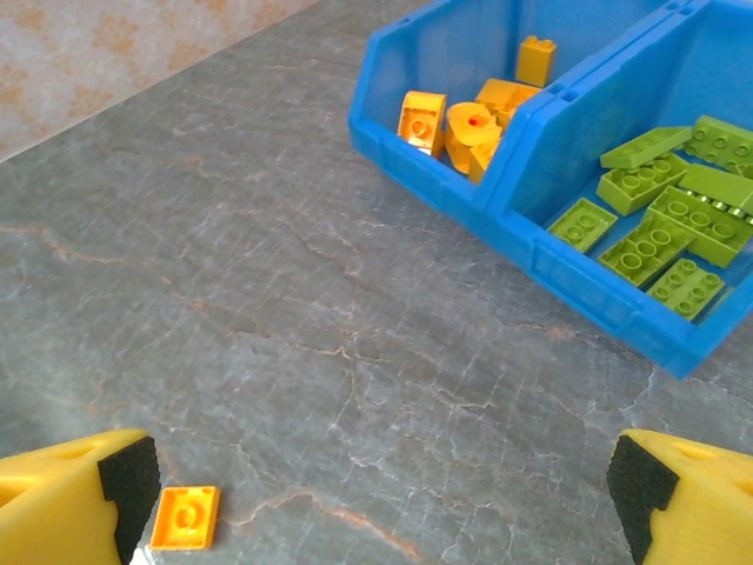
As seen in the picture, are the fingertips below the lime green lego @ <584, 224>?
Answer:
yes
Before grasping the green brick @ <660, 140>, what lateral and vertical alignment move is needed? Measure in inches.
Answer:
right: 8.7, up: 0.5
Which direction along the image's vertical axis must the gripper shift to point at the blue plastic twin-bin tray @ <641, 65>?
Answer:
up
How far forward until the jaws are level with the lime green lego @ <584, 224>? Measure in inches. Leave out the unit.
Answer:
10.4
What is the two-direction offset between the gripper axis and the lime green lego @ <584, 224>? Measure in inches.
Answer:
right: 6.1, down: 1.7
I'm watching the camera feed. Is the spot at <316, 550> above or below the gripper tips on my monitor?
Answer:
below
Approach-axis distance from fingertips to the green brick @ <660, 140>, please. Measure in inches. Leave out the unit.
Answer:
12.0
